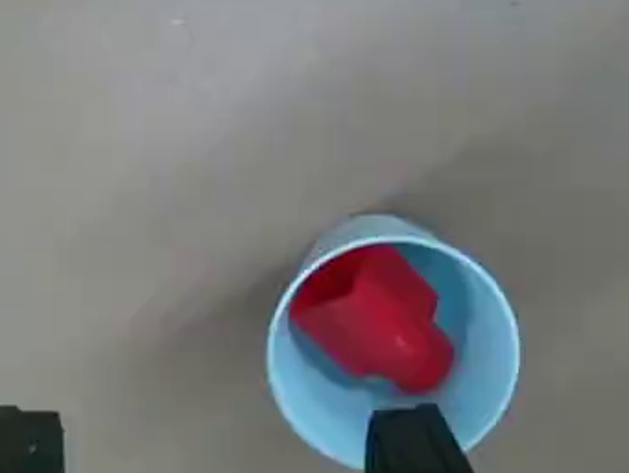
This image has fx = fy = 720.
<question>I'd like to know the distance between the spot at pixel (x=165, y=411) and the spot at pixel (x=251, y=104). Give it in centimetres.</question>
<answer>13.9 cm</answer>
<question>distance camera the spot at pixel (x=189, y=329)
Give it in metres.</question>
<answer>0.305 m</answer>
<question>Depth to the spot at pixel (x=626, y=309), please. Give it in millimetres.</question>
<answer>304 mm</answer>
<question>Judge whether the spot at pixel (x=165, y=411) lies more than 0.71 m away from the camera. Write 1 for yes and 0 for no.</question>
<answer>0</answer>
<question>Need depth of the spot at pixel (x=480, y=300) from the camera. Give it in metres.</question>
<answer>0.242 m</answer>
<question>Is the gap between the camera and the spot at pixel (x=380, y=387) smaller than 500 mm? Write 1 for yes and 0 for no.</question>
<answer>1</answer>
